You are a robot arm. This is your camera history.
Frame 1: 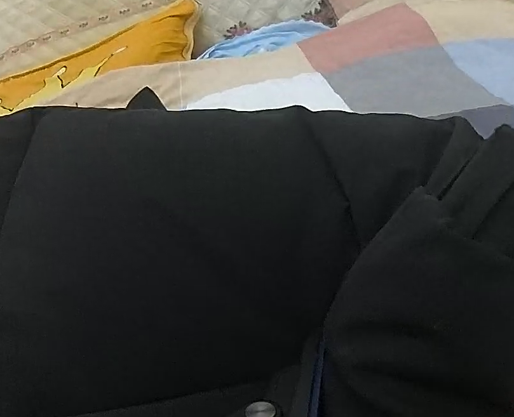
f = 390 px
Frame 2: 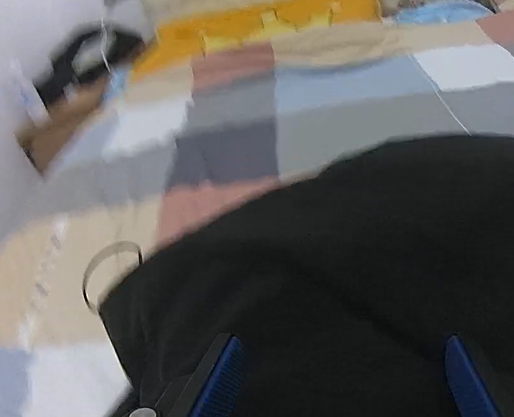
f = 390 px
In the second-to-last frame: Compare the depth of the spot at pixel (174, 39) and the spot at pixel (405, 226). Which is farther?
The spot at pixel (174, 39), I'd say.
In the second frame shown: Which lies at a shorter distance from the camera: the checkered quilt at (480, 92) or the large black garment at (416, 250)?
It looks like the large black garment is nearer.
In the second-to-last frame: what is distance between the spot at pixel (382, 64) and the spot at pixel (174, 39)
~40.7 cm
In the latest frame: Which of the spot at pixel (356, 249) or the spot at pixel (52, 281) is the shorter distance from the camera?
It's the spot at pixel (356, 249).
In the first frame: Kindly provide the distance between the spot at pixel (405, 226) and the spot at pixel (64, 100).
Around 60.3 cm.
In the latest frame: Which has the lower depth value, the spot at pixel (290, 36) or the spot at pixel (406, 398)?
The spot at pixel (406, 398) is nearer the lens.
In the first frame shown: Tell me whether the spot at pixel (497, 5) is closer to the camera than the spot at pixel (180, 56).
yes
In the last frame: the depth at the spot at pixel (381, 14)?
79.9 cm or so.
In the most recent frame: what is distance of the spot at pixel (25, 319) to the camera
Estimated at 46.2 cm.
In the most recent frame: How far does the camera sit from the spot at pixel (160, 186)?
Roughly 56.9 cm from the viewpoint.
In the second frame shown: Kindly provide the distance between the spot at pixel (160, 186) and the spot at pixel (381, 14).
Close to 63.2 cm.
